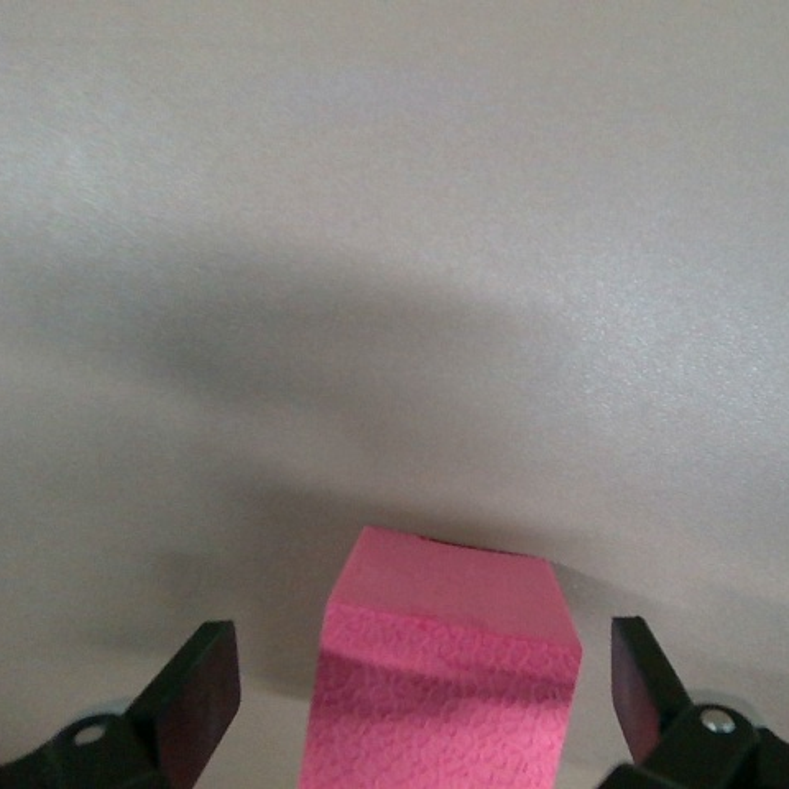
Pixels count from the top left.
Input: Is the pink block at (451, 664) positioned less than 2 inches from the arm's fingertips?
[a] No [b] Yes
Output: [b] Yes
